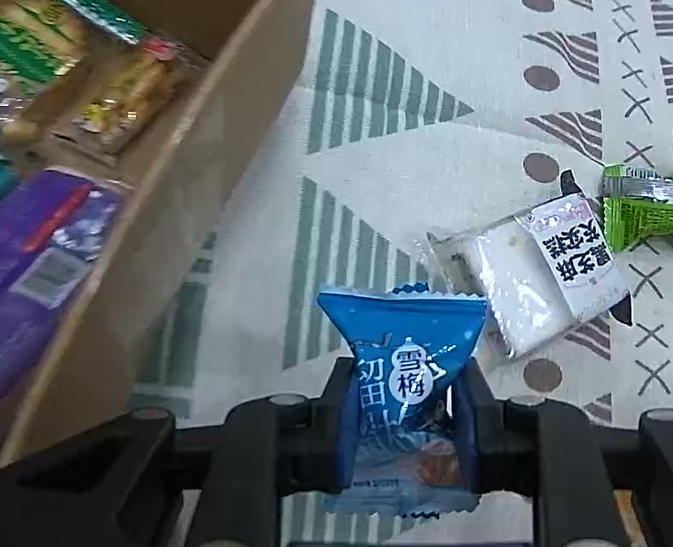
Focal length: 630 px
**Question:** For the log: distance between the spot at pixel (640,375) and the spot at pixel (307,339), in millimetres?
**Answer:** Around 147 millimetres, point to point.

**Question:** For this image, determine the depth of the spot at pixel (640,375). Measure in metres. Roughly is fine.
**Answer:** It's 0.25 metres away.

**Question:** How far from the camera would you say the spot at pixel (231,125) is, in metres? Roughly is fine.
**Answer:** It's about 0.17 metres away.

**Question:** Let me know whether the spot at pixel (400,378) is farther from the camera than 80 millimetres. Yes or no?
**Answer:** yes

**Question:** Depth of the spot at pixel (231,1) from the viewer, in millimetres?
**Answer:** About 202 millimetres.

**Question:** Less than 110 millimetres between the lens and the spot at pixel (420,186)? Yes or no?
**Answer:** no

